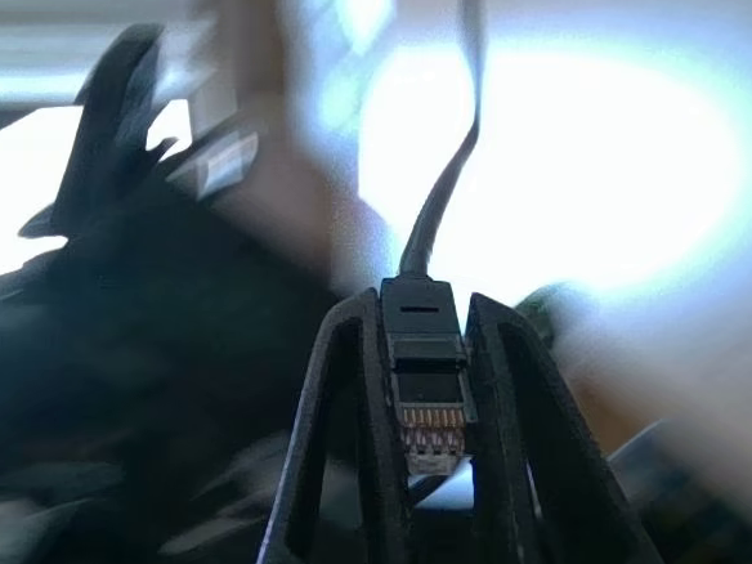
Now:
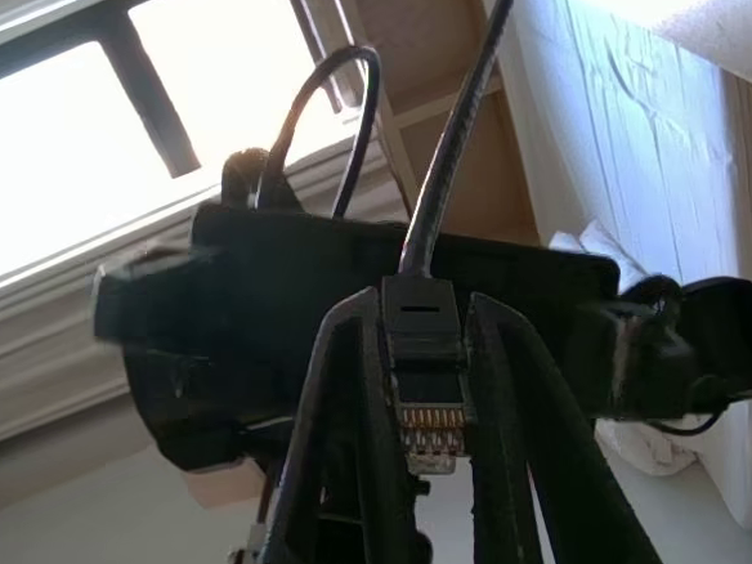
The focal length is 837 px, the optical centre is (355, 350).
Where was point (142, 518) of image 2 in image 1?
out of view
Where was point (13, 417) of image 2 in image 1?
out of view
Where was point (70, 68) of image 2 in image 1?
out of view
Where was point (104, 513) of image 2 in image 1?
out of view
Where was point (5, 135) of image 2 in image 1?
out of view
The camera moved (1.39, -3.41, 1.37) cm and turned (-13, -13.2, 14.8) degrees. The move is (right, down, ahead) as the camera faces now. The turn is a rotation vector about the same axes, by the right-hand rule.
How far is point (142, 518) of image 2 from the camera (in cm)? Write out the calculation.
Match in image 1: out of view, so can't triangulate
Depth: about 305.3 cm
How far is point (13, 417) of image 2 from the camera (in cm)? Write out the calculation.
Match in image 1: out of view, so can't triangulate
Depth: about 317.9 cm
